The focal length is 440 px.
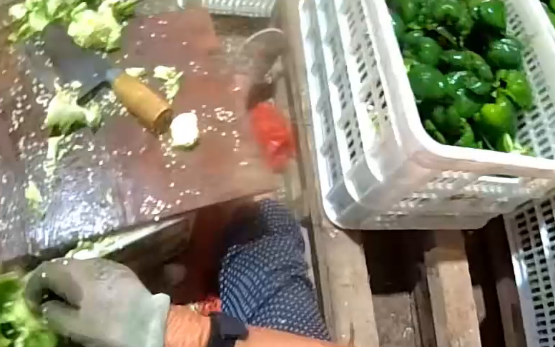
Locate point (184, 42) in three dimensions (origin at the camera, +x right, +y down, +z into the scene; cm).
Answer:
(-12.3, -17.7, 56.3)

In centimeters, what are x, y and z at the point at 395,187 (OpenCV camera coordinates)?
(14.8, 1.6, 54.4)

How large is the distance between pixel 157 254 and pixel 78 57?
29.6cm

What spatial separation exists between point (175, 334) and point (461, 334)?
548mm

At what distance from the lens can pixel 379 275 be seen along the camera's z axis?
0.84 meters

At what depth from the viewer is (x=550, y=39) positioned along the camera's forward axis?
0.63 metres

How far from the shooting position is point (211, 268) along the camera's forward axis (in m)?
0.71

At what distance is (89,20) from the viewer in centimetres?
51.1

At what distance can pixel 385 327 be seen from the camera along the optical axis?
82.3cm

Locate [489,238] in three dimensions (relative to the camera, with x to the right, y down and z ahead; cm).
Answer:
(46.3, 13.3, 87.7)

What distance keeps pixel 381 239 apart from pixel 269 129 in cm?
30.3

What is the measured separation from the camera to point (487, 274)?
35.10 inches

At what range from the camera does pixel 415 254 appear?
825 millimetres

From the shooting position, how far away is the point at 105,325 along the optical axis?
0.30 meters

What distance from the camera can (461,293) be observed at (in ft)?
2.27

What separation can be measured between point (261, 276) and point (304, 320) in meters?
0.08
